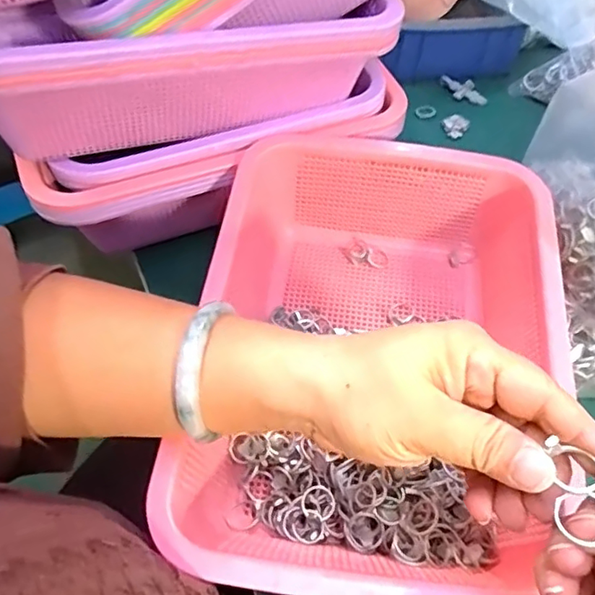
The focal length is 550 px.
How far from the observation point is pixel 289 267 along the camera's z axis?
0.45 metres

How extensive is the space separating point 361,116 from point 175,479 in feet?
1.00

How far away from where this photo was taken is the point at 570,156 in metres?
0.45

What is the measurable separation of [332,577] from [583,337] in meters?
0.25

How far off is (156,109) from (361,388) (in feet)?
0.83

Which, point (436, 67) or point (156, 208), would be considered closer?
point (156, 208)

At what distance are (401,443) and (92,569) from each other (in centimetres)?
12.7

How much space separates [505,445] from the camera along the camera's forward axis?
8.08 inches

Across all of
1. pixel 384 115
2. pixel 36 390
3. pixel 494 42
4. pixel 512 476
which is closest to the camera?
pixel 512 476

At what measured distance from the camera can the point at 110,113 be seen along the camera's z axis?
0.36 m

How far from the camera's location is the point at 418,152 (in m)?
0.41

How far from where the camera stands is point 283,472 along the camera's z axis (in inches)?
13.77

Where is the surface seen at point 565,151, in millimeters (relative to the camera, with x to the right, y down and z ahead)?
(223, -122, 455)

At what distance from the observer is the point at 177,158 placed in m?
0.40

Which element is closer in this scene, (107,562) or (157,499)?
(107,562)

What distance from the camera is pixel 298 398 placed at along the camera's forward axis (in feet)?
0.73

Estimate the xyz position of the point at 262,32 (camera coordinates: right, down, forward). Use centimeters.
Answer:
(-2.1, -16.2, 34.3)

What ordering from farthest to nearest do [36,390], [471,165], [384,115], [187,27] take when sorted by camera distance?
1. [384,115]
2. [471,165]
3. [187,27]
4. [36,390]

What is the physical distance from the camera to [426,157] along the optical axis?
0.41 meters

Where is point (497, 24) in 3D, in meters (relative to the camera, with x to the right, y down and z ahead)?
(0.208, -0.282, 0.572)

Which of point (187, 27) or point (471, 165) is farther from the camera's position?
point (471, 165)

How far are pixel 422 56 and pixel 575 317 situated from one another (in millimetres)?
343

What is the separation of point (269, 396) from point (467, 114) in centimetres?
47.5
